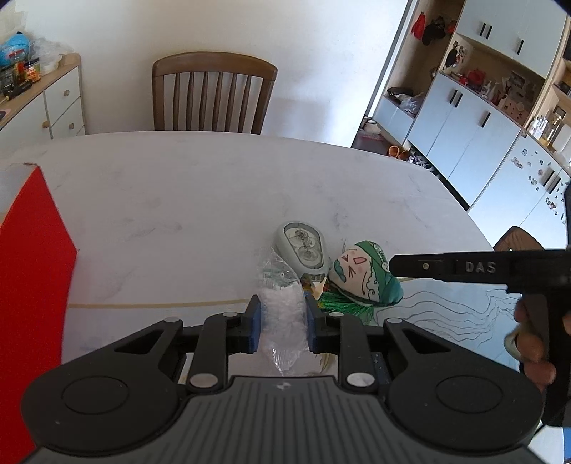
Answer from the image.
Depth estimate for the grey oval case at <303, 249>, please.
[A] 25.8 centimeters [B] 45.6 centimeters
[A]
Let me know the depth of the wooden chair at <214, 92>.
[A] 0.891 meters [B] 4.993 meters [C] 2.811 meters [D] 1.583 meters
[A]
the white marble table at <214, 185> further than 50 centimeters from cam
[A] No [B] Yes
[A]
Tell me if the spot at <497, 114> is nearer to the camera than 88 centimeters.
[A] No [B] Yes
[A]
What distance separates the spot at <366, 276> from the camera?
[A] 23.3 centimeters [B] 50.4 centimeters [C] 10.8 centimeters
[A]
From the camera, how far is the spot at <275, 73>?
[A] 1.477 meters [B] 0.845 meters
[B]
